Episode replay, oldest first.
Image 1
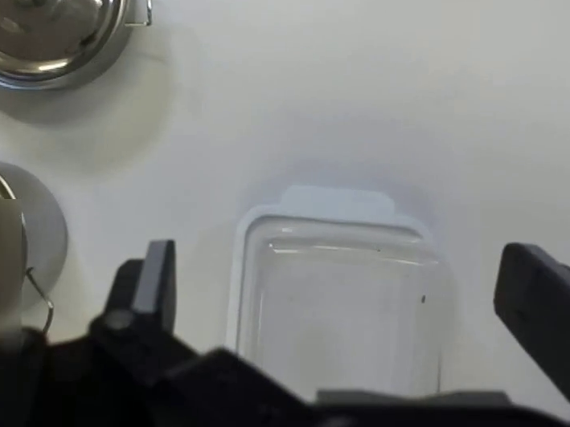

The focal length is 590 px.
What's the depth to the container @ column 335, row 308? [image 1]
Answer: 31.2 cm.
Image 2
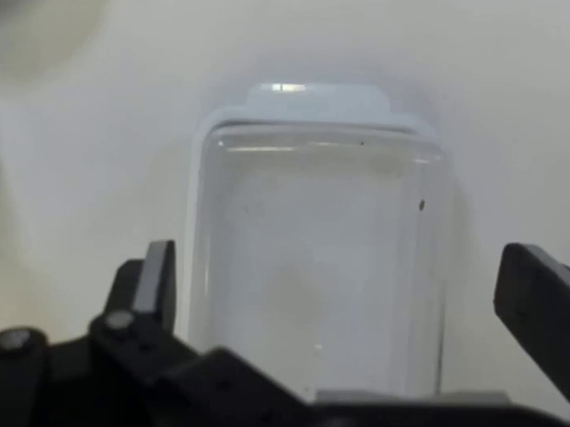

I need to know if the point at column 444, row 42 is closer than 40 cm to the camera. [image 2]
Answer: Yes.
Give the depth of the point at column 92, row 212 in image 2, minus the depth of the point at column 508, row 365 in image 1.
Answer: -5.6 cm.
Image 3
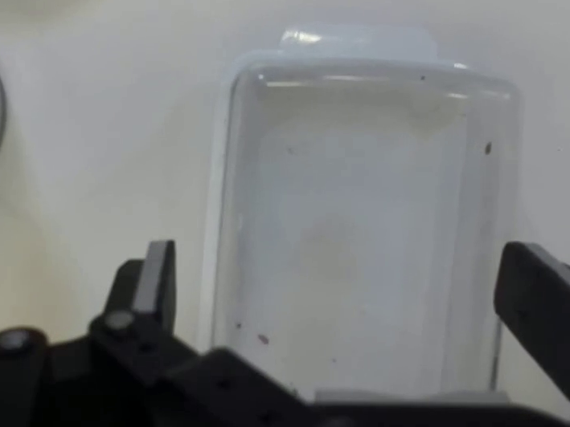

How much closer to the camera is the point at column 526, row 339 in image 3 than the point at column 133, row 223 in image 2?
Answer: 10.3 cm.
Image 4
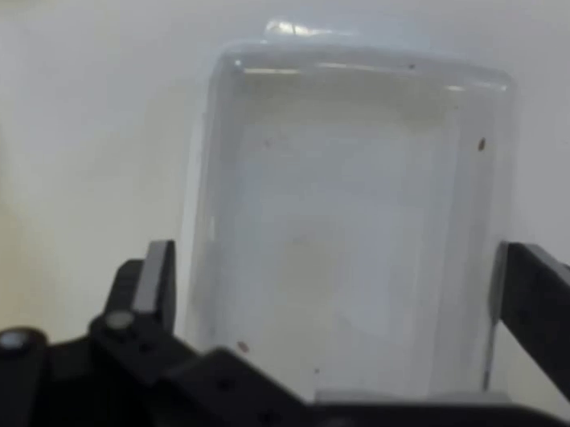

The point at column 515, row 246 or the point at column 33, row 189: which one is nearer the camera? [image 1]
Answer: The point at column 515, row 246.
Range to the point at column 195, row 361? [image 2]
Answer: 9.8 cm.
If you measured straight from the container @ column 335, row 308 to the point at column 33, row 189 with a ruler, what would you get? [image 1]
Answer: 16.7 cm.
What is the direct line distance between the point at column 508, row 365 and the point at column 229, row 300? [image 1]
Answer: 14.5 cm.
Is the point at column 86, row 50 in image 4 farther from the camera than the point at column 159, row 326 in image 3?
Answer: Yes.
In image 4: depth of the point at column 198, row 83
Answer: 22.2 cm.
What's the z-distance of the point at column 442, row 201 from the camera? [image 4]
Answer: 21.8 cm.
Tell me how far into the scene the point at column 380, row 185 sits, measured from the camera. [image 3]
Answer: 23.5 cm.
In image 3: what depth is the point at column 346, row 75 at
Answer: 23.2 cm.
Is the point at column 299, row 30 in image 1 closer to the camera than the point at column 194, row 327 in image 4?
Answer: No.
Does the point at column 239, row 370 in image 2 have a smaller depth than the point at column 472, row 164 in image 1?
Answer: Yes.
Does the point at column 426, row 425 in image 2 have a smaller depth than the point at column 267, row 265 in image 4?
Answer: Yes.
